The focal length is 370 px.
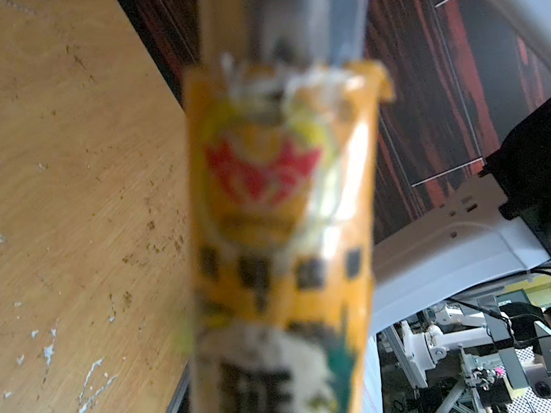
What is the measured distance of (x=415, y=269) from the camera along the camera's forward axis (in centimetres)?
28.6

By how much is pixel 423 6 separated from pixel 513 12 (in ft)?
1.16

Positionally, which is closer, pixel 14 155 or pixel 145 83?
pixel 14 155

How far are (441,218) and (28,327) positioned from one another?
317 mm

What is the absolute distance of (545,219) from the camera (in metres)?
0.23

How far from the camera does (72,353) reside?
28.9 centimetres

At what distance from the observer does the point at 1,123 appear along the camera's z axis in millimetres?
299

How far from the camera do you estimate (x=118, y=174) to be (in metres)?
0.40

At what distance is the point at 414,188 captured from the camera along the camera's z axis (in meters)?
0.62

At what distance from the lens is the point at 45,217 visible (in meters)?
0.31

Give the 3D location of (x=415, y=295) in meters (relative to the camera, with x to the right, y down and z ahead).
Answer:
(0.110, 0.066, 0.295)

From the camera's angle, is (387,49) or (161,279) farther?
(387,49)

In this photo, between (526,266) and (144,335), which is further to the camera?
(144,335)

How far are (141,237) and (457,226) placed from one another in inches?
12.03

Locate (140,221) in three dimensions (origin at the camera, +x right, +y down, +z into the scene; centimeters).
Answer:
(-15.0, 1.6, 40.6)

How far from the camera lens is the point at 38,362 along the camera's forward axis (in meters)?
0.26

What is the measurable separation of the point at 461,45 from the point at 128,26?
45.9 centimetres
